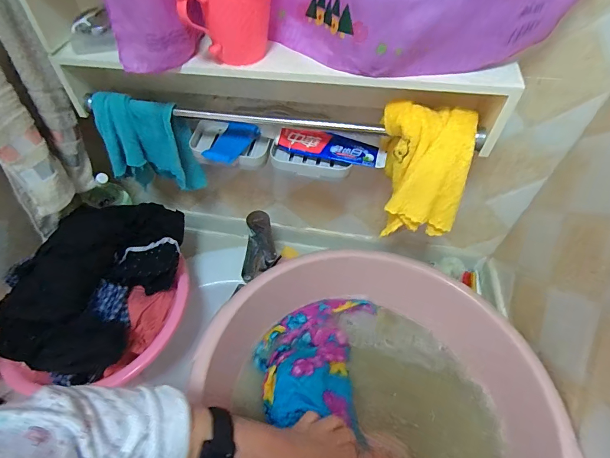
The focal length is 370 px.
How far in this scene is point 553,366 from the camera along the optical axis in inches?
22.28

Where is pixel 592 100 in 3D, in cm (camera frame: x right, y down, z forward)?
(38.3, -17.3, 54.6)

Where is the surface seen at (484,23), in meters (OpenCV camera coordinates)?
(0.178, -0.207, 0.397)

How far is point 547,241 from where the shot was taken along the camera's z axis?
0.61 m

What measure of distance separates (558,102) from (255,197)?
530 millimetres

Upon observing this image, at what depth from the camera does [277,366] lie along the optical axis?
575 mm

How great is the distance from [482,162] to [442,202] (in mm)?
175

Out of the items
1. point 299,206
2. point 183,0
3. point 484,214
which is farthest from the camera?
point 299,206

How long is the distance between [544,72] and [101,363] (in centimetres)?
75.9

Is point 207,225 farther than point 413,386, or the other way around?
point 207,225

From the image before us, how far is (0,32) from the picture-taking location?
421 mm

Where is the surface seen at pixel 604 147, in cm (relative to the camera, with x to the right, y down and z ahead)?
(37.7, -10.3, 51.7)

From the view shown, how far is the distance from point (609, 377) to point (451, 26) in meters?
0.43

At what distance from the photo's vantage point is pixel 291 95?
22.48 inches

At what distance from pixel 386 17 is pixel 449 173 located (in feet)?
0.65

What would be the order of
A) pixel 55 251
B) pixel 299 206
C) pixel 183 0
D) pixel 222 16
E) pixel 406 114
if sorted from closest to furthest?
pixel 183 0, pixel 222 16, pixel 406 114, pixel 55 251, pixel 299 206

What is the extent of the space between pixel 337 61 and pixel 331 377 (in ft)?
1.39

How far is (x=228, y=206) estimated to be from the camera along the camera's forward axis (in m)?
0.83

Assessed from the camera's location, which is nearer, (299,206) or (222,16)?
(222,16)

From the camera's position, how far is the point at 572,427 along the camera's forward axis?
49.2 cm

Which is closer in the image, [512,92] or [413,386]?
[512,92]

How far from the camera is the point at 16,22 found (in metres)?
0.44

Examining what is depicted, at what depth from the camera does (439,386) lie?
23.09 inches
